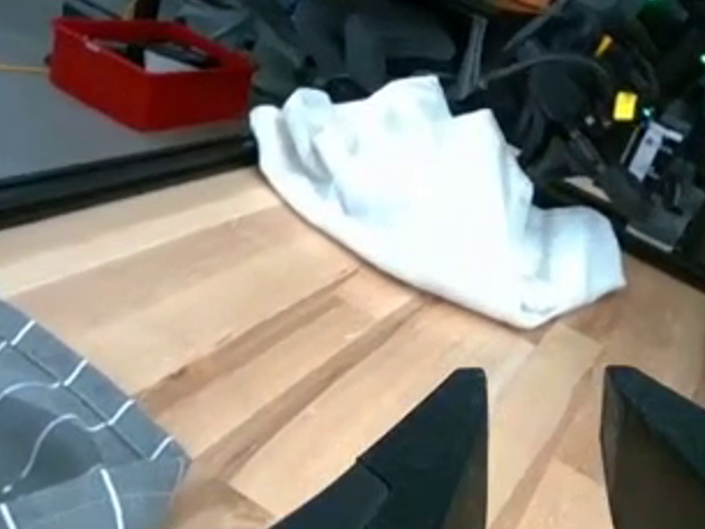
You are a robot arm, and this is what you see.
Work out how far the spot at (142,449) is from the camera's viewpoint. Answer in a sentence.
The depth of the spot at (142,449) is 31.1 centimetres.
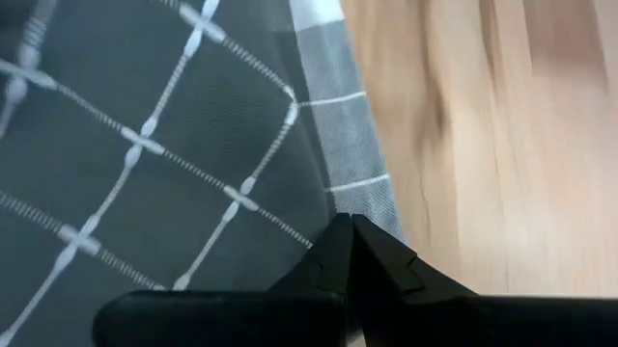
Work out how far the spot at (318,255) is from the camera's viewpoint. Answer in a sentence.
The depth of the spot at (318,255) is 7.4 centimetres.
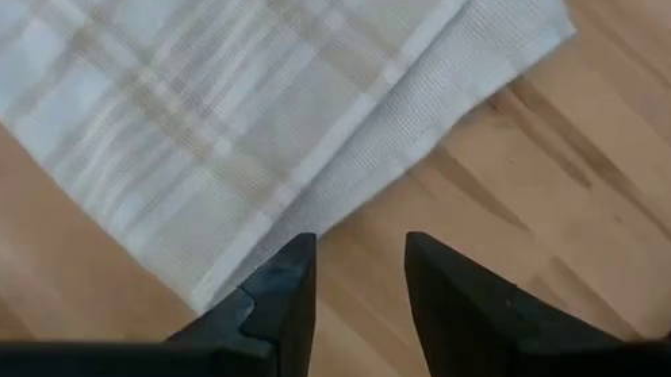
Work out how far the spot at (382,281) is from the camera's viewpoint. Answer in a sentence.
The depth of the spot at (382,281) is 20.6 centimetres.
